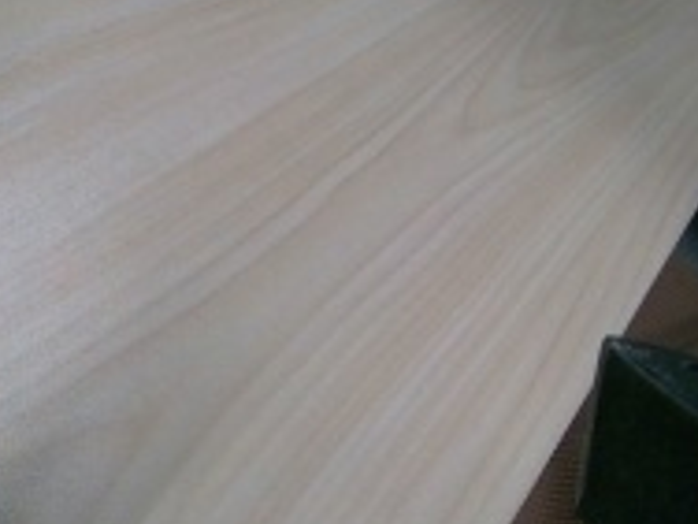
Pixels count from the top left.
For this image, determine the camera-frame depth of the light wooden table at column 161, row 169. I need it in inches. Approximately 7.0 inches.
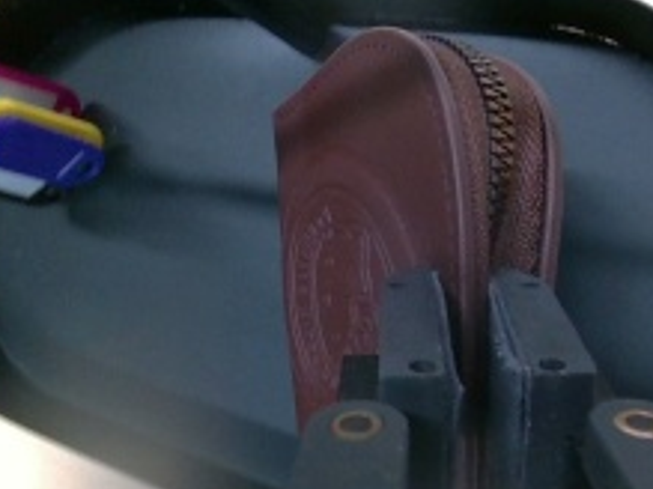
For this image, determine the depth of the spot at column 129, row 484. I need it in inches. Approximately 9.0 inches.
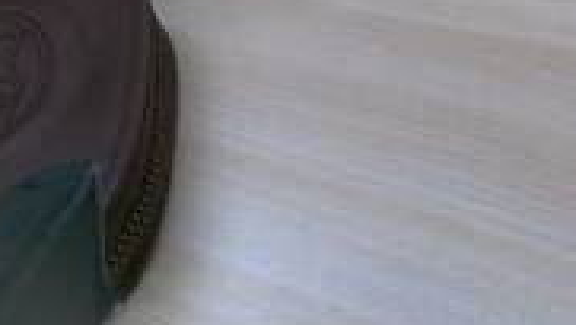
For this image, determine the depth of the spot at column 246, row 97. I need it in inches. Approximately 7.2 inches.
